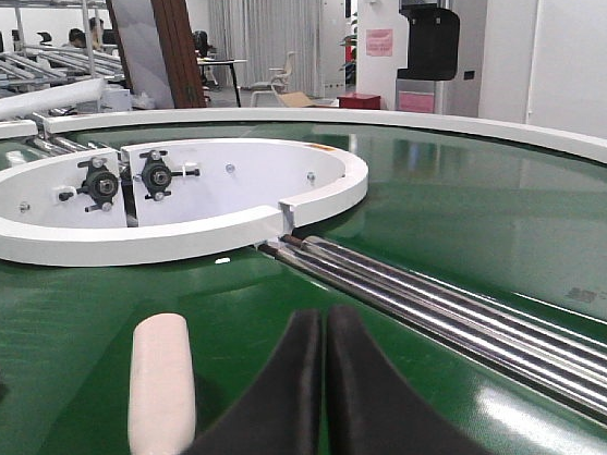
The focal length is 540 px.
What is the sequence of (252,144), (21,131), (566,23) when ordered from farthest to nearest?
(566,23)
(21,131)
(252,144)

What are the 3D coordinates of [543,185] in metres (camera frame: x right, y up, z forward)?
(0.418, 0.073, 0.930)

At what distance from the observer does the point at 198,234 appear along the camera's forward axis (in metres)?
0.636

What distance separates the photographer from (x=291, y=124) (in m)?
1.638

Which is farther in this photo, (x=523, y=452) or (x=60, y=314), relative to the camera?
(x=60, y=314)

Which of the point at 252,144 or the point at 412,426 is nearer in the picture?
the point at 412,426

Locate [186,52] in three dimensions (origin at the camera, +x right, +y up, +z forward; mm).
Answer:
(-444, 668, 2054)

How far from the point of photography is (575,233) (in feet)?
2.313

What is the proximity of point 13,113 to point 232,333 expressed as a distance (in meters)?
1.382

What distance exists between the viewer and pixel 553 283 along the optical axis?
0.568 meters

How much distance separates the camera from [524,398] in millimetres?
391

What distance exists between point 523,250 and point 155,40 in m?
1.795

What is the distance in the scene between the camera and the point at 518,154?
116.1 centimetres

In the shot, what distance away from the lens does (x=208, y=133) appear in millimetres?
1531

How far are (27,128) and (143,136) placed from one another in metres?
0.292

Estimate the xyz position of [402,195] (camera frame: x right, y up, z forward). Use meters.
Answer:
(0.166, 0.054, 0.897)

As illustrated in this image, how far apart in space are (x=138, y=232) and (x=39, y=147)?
2.842 ft

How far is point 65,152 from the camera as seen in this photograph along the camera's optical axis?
4.247 ft

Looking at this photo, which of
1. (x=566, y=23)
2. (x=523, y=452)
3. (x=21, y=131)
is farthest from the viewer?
(x=566, y=23)

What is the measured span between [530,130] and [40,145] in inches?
47.26

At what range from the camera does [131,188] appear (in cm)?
111.4

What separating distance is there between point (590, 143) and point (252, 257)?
2.701 feet

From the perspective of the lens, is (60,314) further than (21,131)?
No
